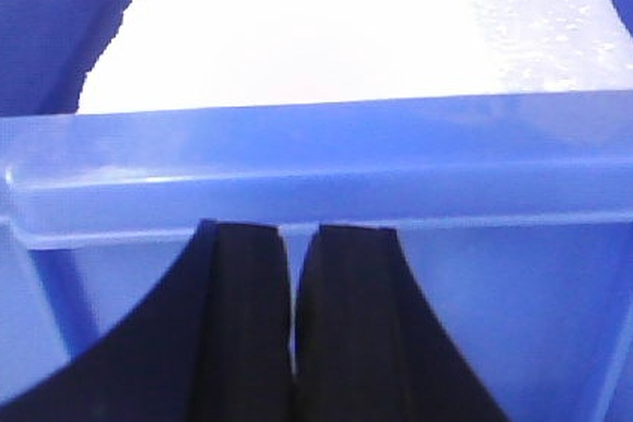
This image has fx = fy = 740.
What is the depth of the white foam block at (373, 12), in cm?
36.3
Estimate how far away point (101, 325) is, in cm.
18.5
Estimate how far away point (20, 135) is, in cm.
16.1
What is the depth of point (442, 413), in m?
0.074
